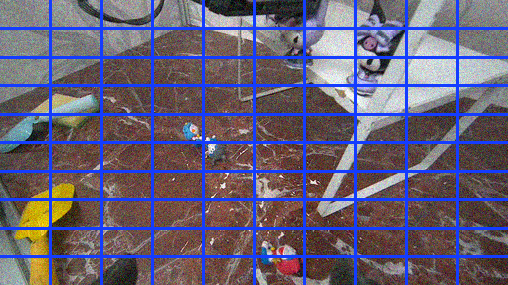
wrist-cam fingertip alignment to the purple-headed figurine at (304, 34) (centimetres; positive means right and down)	[7, -9]
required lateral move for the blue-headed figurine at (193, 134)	left
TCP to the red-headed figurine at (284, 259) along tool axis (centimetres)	9
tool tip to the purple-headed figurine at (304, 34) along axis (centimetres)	14
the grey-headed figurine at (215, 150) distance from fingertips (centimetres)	26
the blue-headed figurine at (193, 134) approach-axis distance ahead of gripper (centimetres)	29
